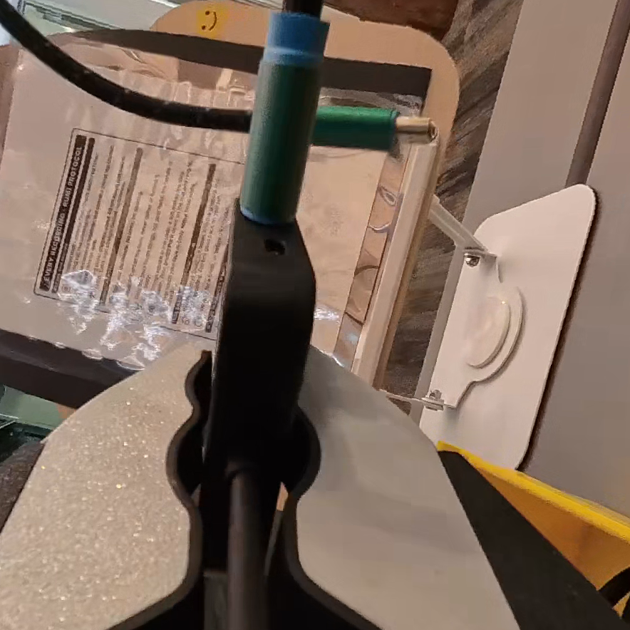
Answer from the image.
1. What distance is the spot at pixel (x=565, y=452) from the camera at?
39.2 cm
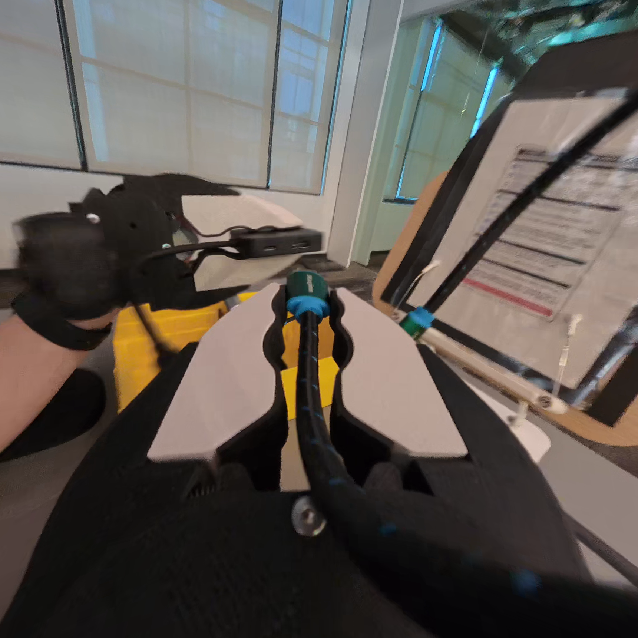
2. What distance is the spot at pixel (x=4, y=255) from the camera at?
205.0 cm
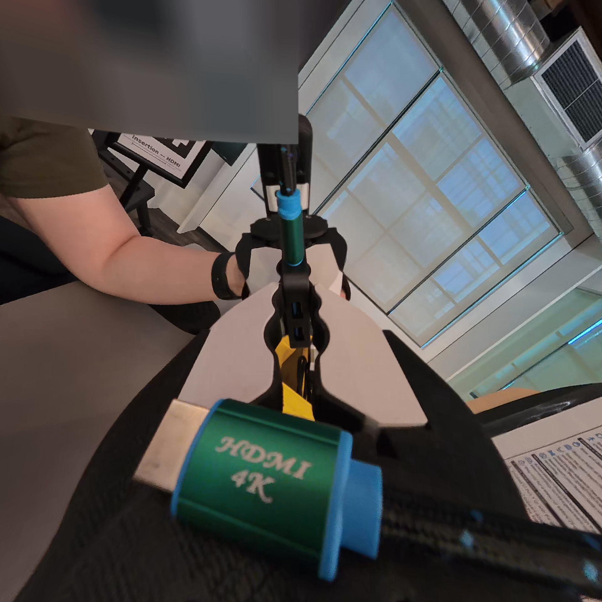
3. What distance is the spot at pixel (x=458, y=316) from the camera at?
330.1 cm
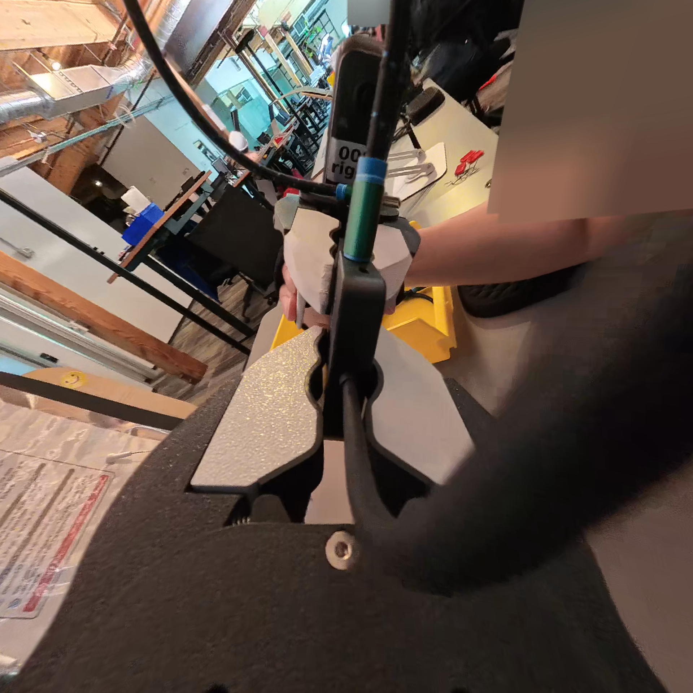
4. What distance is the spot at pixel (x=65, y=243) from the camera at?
435.7 cm
